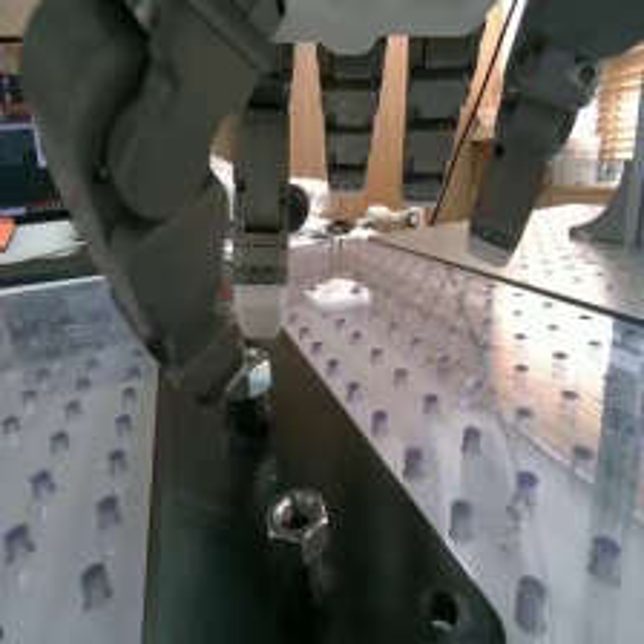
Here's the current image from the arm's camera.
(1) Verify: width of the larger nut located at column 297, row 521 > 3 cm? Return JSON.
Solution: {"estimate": false}
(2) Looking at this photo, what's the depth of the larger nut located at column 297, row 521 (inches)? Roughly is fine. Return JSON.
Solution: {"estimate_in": 3}
